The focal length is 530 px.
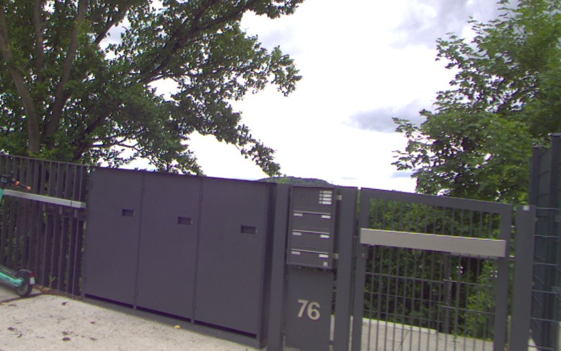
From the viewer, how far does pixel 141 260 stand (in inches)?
207

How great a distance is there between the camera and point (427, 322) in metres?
9.71

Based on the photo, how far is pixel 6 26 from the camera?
655 centimetres

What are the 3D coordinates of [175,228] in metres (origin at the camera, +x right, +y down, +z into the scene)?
(-1.06, 0.51, 5.17)

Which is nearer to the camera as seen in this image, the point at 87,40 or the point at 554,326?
the point at 554,326

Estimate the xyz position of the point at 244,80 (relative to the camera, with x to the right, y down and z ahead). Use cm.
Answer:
(-77, -188, 1099)

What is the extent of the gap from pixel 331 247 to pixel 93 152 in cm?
599

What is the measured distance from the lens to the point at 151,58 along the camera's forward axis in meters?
7.69

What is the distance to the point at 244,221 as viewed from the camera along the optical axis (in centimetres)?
495

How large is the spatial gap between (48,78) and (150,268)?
3.40 m

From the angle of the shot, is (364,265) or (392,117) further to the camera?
(392,117)

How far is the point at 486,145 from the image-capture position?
825cm

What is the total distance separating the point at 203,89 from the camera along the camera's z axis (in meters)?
8.86

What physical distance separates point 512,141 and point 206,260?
520 cm

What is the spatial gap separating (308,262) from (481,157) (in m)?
5.85

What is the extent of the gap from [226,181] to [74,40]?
332cm

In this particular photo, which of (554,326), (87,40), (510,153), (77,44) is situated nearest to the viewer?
(554,326)

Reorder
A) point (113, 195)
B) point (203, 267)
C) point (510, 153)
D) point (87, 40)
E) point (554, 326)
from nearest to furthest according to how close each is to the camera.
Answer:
point (554, 326) < point (203, 267) < point (113, 195) < point (87, 40) < point (510, 153)

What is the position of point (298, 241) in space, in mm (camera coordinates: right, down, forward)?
(145, 566, 4764)

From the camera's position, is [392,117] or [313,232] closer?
[313,232]

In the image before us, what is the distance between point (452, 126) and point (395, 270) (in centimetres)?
264

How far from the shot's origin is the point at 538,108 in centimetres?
868

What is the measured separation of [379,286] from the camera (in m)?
11.6
